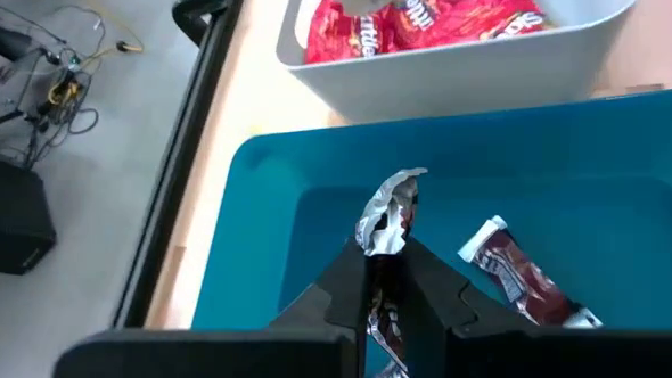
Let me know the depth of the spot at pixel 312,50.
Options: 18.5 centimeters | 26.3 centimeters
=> 26.3 centimeters
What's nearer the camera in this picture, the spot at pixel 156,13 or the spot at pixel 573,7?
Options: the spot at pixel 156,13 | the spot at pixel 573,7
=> the spot at pixel 573,7
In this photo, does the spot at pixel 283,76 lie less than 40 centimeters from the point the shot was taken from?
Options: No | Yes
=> Yes
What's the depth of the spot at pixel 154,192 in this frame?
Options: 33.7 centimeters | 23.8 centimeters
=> 33.7 centimeters
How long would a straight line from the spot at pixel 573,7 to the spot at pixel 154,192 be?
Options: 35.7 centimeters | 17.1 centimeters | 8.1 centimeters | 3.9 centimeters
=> 35.7 centimeters
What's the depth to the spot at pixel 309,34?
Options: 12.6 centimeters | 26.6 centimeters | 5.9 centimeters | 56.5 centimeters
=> 26.6 centimeters
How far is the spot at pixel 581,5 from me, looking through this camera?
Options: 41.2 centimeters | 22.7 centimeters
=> 22.7 centimeters
